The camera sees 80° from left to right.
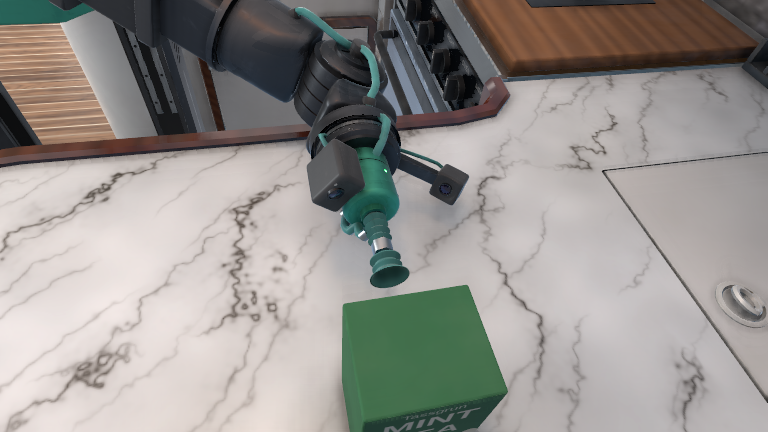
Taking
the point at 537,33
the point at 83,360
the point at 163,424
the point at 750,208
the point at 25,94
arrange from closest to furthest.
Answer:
the point at 163,424
the point at 83,360
the point at 750,208
the point at 537,33
the point at 25,94

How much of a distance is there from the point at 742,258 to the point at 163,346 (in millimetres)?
500

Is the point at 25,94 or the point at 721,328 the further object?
the point at 25,94

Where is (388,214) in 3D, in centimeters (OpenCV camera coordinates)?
(0.3, -0.1, 31.7)

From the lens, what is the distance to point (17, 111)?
0.944 metres

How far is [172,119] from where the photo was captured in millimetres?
930

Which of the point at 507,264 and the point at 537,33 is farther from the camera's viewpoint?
the point at 537,33

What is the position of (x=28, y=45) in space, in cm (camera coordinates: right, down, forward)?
(-164.3, -78.8, 210.3)

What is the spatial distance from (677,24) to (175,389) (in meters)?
0.778

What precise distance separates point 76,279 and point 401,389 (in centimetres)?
28.8

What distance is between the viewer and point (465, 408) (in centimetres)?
21.9

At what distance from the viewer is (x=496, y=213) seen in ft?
1.416

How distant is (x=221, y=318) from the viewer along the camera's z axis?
34.3 centimetres

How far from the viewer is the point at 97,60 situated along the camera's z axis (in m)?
1.094

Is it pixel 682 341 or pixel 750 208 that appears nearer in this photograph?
pixel 682 341

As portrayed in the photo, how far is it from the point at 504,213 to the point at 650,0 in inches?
20.54

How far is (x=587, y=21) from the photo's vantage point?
2.123 ft

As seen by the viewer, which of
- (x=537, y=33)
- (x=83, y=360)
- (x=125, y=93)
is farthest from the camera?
(x=125, y=93)

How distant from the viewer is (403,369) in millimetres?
217

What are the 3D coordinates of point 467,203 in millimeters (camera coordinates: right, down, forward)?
(80, -12, 437)

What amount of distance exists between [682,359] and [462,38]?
0.511 m

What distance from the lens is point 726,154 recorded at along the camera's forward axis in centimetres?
51.5

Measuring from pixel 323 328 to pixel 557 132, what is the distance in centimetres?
34.8
